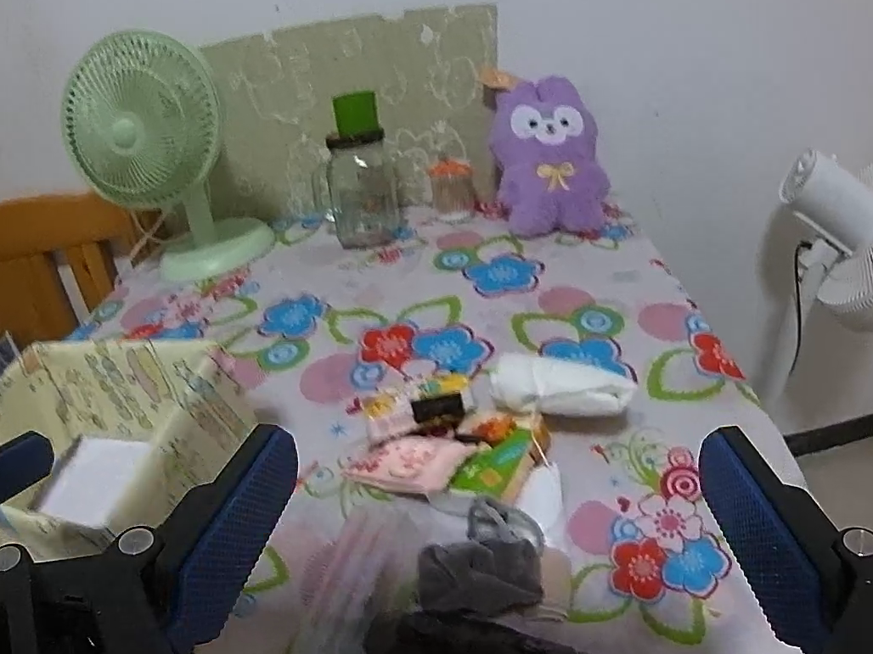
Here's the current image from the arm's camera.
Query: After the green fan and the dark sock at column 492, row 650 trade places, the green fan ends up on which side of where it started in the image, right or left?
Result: right
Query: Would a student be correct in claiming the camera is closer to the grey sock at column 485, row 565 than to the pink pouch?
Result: yes
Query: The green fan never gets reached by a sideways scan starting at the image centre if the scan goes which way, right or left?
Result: right
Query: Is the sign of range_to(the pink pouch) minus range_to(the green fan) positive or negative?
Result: negative
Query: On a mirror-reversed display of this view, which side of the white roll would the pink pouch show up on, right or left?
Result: right
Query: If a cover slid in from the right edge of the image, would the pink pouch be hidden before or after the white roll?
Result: after
